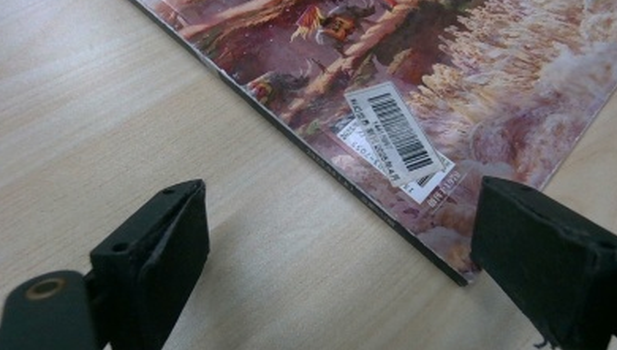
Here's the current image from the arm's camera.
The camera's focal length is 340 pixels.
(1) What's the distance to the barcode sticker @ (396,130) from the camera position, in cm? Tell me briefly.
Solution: Close to 12.4cm.
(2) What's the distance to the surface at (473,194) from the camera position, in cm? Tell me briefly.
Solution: Close to 11.3cm.
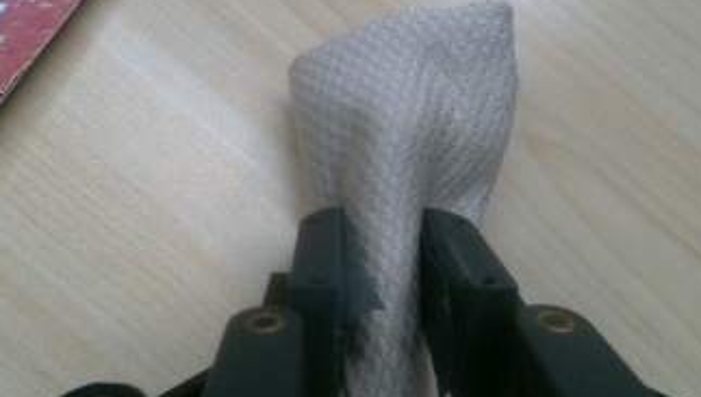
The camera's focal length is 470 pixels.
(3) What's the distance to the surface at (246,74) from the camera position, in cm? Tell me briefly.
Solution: Close to 13.3cm.
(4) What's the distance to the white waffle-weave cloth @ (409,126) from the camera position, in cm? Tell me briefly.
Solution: Close to 9.3cm.
